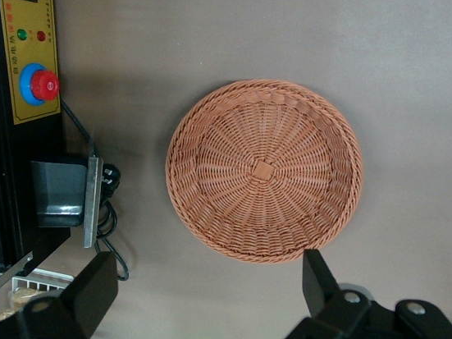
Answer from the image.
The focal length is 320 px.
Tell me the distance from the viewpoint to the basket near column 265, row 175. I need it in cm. 51.2
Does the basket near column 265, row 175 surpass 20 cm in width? yep
